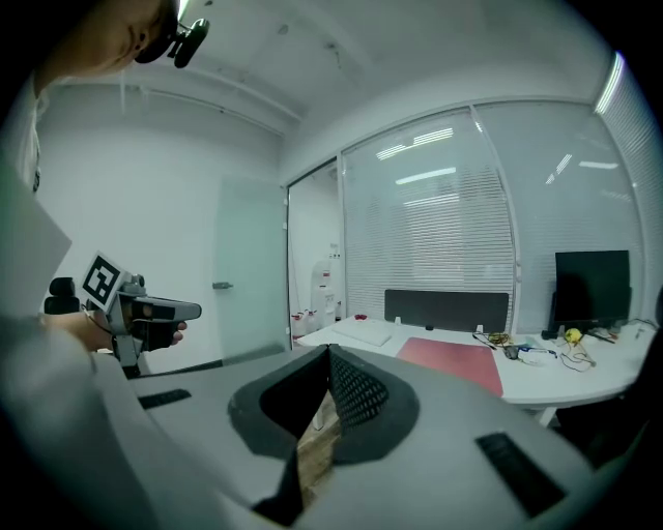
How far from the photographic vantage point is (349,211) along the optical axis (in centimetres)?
130.9

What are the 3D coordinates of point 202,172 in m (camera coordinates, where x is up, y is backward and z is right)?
(1.066, -1.288, -1.447)

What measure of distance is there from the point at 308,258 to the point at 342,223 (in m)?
1.296

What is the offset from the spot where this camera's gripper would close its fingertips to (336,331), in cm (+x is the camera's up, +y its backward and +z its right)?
(-35.2, -83.6, 3.3)

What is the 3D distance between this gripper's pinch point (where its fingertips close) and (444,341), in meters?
0.908

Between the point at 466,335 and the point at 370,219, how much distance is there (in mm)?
1027

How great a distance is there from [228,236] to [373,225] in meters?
1.485

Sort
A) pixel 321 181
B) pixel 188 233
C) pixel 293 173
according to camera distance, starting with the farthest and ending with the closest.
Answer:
pixel 321 181 → pixel 293 173 → pixel 188 233

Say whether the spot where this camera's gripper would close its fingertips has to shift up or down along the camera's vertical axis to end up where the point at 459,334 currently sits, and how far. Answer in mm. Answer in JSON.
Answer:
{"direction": "down", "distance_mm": 336}

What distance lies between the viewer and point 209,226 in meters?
1.387

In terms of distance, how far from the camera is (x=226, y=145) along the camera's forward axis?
1.431m

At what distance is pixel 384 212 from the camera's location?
1.106 metres

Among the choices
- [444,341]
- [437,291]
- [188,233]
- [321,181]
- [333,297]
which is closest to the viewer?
[444,341]

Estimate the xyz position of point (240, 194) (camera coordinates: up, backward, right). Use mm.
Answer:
(852, -1566, -1056)

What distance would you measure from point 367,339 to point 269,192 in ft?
6.287

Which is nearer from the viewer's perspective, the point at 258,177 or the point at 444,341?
the point at 444,341

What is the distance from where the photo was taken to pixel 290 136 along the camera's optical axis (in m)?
1.853

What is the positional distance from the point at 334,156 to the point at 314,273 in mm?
1719

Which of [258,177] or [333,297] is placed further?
[333,297]

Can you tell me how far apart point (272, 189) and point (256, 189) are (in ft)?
0.697

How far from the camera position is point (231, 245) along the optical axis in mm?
1525

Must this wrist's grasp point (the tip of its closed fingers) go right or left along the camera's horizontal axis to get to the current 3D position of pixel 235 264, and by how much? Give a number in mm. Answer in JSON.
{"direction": "left", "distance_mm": 1047}

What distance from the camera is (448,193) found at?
32.08 inches

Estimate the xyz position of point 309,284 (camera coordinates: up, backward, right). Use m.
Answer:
(-0.272, -2.513, -0.371)

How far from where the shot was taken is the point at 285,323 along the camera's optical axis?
189.9 centimetres

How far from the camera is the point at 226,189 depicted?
1466mm

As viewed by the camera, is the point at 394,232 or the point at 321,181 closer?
the point at 394,232
